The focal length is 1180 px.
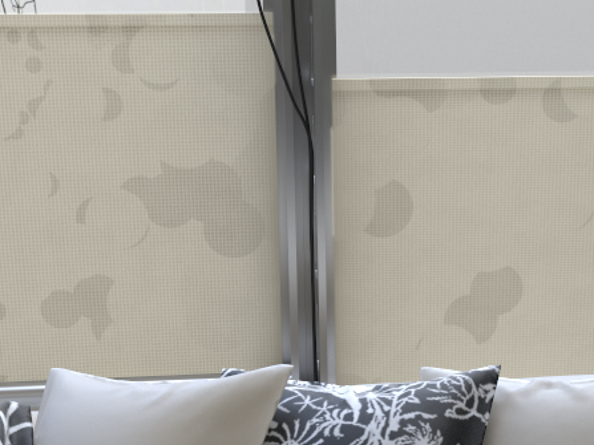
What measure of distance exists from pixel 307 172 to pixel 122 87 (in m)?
0.61

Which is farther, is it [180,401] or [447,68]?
[447,68]

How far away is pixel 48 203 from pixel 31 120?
0.25 m

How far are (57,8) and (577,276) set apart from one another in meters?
1.80

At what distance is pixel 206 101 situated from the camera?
3.57 meters

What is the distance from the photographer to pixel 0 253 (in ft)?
12.0

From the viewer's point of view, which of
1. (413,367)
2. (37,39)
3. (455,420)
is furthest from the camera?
(413,367)

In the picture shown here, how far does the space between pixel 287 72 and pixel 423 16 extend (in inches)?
19.4

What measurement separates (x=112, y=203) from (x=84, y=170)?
13 centimetres

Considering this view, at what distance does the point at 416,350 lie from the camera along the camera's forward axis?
3.77 metres

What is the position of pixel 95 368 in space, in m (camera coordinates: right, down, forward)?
(-0.63, 0.46, 3.75)

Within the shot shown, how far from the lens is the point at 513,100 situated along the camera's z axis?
3.59 metres

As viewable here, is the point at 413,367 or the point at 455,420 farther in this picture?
the point at 413,367

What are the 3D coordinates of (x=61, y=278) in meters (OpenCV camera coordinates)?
(-0.71, 0.17, 3.69)

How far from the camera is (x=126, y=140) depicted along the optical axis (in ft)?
11.8

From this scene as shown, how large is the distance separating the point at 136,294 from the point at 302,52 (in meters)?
0.90

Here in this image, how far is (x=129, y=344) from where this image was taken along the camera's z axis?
3740 millimetres

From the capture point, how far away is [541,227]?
145 inches

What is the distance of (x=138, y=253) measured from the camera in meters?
3.67

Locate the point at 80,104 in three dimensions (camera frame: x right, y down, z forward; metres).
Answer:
(-0.63, -0.35, 3.56)

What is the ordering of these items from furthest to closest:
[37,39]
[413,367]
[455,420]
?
[413,367], [37,39], [455,420]

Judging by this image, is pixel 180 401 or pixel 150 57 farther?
pixel 150 57

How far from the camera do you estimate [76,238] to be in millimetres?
3657
